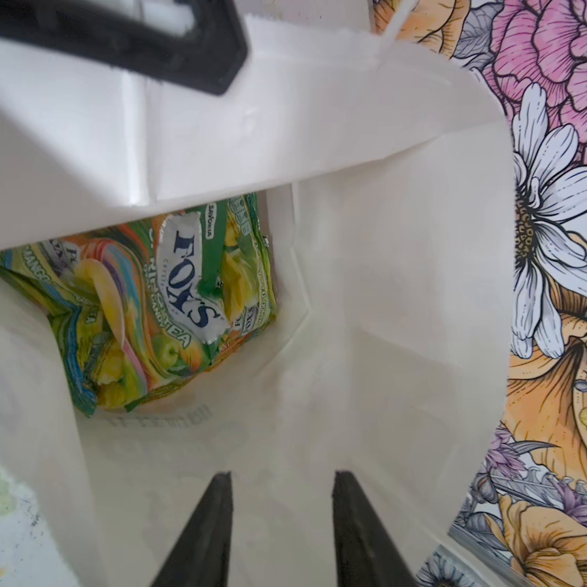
Question: Give the lateral move that would center the gripper on the green packet.
1) 7.3 cm to the right 2) 7.3 cm to the left
Answer: 2)

Question: Teleop check — nudging the hand 29 cm forward, would it still be short of the green packet?
1) Yes 2) No
Answer: 2)

